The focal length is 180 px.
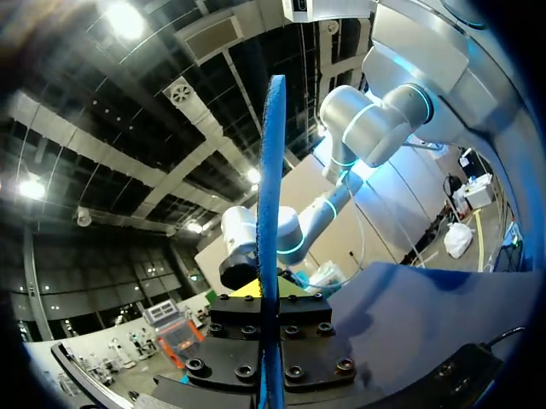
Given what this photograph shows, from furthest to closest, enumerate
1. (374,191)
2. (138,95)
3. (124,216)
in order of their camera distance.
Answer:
(124,216) → (138,95) → (374,191)

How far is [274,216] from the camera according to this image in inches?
2.89

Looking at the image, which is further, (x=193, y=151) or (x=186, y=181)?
(x=186, y=181)

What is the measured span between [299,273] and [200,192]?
616.7cm

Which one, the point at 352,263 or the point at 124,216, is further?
the point at 124,216

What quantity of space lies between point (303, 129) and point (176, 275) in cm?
926.8

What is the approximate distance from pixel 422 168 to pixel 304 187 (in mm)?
1841

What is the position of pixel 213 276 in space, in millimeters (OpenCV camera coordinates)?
(-886, 1042, 2544)

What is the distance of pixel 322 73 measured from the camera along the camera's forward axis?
4978 mm

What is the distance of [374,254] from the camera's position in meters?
1.845

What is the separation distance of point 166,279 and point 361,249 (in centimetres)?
834.7

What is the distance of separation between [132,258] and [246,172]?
6576 millimetres

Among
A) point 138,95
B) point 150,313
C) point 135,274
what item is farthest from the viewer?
point 135,274

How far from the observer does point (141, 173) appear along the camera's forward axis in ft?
15.170

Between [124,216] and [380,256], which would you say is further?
[124,216]

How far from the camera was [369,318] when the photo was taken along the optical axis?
446 millimetres

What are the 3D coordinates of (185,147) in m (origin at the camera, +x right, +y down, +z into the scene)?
(-2.905, -2.069, 5.382)

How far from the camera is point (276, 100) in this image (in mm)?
68

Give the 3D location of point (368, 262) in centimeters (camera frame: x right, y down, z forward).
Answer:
(115.2, 63.9, 184.2)

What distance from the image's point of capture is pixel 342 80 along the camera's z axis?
605.4 cm

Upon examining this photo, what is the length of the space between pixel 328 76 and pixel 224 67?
12.437ft

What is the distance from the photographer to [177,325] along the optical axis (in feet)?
7.400

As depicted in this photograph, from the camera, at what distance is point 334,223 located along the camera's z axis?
200.1 centimetres
